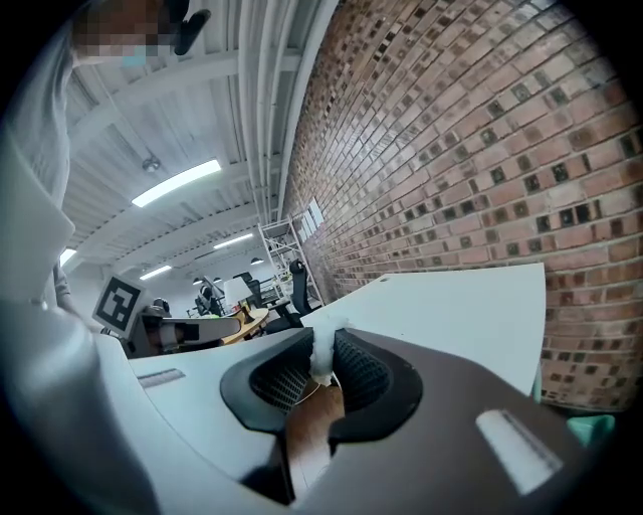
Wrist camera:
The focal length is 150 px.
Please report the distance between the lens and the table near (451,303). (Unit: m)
About 0.345 metres from the camera.
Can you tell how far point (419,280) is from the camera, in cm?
Around 60.7 centimetres.
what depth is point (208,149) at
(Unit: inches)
Looks like 63.2 inches.
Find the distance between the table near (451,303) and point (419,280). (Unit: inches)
About 10.7 inches apart.
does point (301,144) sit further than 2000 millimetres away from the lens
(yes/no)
No
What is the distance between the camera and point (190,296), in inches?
It's about 133.8 inches away.
